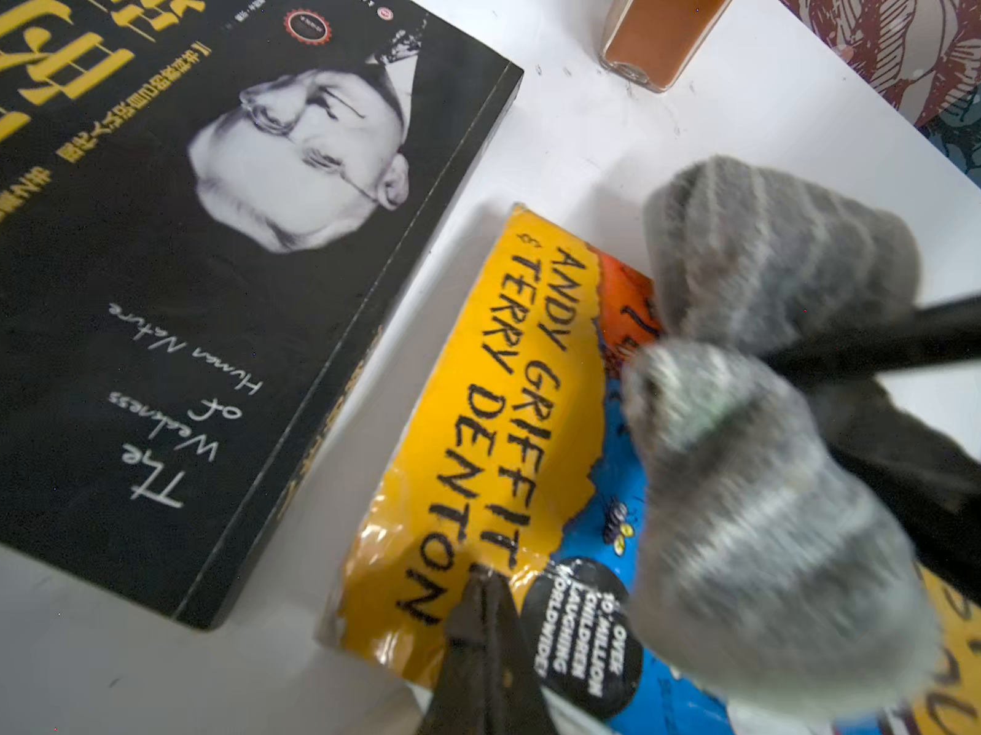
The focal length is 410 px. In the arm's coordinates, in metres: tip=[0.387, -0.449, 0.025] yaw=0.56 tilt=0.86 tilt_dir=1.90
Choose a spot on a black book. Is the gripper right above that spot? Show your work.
Black book: at (148, 256)
Spot straight below the gripper: (473, 591)
Error right in the picture ≈ -0.087 m
Error up in the picture ≈ 0.074 m
Picture right, in the arm's axes = (cos(yaw), sin(yaw)) = (cos(0.56), sin(0.56)) = (0.847, 0.531)
Picture up, in the arm's axes = (-sin(yaw), cos(yaw)) = (-0.531, 0.847)
Move = error right × picture right + error up × picture up = -0.087 × (0.847, 0.531) + 0.074 × (-0.531, 0.847) = (-0.113, 0.016) m
New position = tip + move = (0.387, -0.449) + (-0.113, 0.016) = (0.274, -0.433) m
Distance to move = √((-0.113)² + 0.016²) = 0.114 m
Lined up (within 0.02 m)? 0.114 ≥ 0.02, so no
